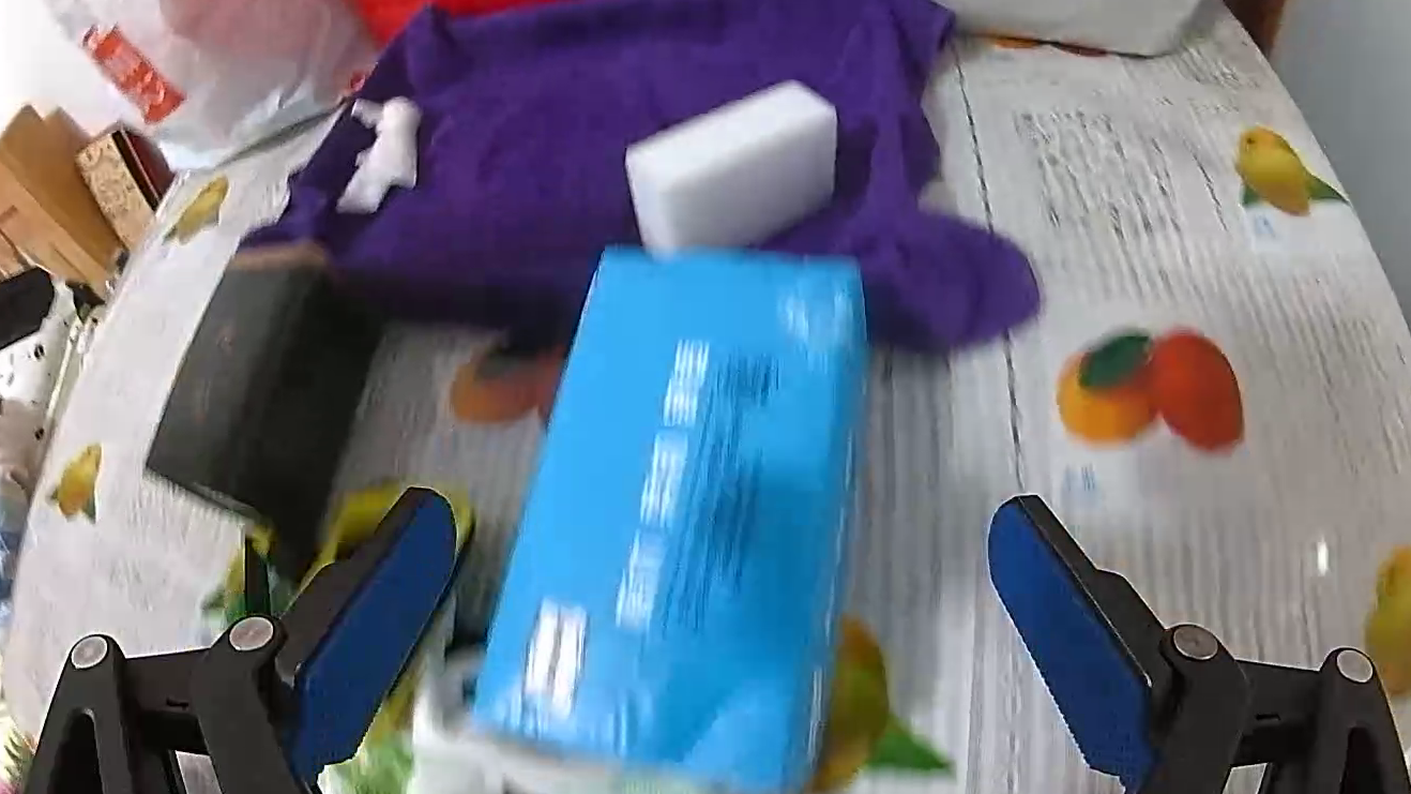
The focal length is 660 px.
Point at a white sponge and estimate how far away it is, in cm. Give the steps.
Location: (734, 174)
Edge pixels: (636, 215), (837, 136)
Span in pixels = √((837 − 636)² + (215 − 136)²) = 216 px
Real span ≈ 8.4 cm
Distance = focal length × real span / span in pixels = 660 × 8.4 / 216 = 25.7 cm
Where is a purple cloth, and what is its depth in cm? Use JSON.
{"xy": [532, 102], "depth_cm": 36.9}
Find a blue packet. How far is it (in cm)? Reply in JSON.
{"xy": [674, 581], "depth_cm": 15.4}
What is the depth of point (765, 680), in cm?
13.9
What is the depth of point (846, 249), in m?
0.234
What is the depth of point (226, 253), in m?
0.371
